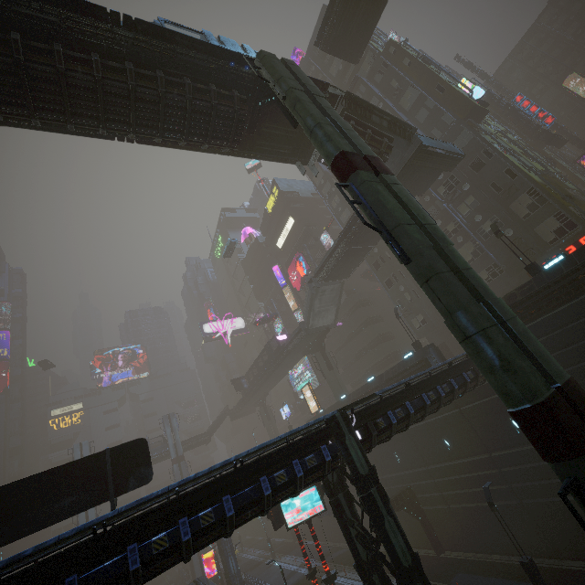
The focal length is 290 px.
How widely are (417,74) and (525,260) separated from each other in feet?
76.7

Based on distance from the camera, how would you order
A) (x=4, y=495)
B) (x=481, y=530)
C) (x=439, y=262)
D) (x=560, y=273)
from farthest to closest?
(x=481, y=530) > (x=560, y=273) > (x=4, y=495) > (x=439, y=262)

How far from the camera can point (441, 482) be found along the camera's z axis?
2314 centimetres

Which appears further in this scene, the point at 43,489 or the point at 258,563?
the point at 258,563

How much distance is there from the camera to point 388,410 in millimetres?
14406

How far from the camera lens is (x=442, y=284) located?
7742mm

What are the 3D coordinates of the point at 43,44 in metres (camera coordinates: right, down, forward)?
(-10.11, -10.07, 11.87)

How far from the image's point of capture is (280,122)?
19219 mm

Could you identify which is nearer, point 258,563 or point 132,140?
point 132,140

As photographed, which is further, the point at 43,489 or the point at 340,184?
the point at 43,489

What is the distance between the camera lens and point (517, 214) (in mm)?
26297

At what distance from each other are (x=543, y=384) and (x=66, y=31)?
20526 millimetres

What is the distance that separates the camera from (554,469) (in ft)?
20.3

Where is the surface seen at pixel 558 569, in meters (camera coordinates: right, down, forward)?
(15.16, 15.79, 16.70)

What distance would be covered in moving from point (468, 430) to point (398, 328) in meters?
23.8

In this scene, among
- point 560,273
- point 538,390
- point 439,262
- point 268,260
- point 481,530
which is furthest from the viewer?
point 268,260

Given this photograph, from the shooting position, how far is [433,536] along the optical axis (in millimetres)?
24078

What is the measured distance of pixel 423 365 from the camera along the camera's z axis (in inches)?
945

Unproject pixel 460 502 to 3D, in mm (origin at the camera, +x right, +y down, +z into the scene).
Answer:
(12643, 15812, 22047)

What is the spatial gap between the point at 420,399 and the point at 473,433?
976 centimetres

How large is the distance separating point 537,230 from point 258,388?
45675 mm

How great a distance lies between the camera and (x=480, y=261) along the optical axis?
29.3 m

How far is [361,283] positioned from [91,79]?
140 ft
